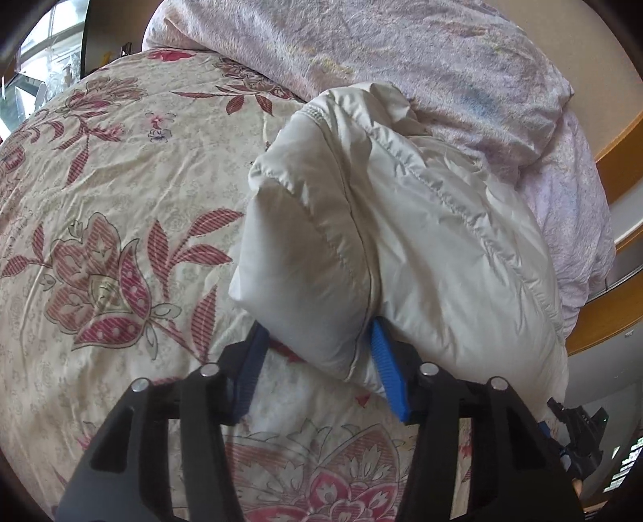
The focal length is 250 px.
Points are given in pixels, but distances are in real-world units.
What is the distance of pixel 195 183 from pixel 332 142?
9.2cm

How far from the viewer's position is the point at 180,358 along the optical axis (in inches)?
3.88

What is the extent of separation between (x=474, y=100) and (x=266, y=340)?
1.137 feet

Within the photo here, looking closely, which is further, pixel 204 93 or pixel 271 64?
pixel 271 64

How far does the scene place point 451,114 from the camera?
0.222 m

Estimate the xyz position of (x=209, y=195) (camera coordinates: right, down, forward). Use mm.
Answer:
(-71, -43, 144)

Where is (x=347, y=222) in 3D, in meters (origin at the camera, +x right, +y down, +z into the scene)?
(0.012, -0.018, 0.111)

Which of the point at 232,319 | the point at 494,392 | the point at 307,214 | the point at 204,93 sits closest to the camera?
the point at 494,392

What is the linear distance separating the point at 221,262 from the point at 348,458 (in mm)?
137

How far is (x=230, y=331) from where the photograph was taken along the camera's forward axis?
0.117 metres

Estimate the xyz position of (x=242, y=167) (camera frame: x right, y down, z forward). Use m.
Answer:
(-0.058, -0.070, 0.166)

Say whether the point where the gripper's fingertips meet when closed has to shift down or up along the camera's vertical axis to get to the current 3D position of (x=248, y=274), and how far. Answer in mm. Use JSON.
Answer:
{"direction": "up", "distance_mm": 30}

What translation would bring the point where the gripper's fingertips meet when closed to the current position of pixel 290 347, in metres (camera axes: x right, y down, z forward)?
(-0.014, 0.007, -0.015)

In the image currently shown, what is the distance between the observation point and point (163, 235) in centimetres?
11.9

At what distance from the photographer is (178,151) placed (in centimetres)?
14.5

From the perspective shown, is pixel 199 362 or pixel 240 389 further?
pixel 199 362

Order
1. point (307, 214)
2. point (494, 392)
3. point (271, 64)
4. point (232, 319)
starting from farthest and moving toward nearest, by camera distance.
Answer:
point (271, 64), point (232, 319), point (307, 214), point (494, 392)

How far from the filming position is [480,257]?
0.416 feet

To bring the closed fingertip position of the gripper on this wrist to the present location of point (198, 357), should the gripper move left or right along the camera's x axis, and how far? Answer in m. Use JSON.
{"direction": "left", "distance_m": 0.059}

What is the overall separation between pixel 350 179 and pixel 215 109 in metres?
0.157

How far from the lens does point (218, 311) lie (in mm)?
118

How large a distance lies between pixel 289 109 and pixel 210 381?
255 millimetres

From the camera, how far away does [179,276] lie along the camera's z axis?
0.115 metres

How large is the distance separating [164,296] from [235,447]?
0.276 ft

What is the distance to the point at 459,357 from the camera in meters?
0.110

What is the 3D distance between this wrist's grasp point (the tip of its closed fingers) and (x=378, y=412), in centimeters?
7.1
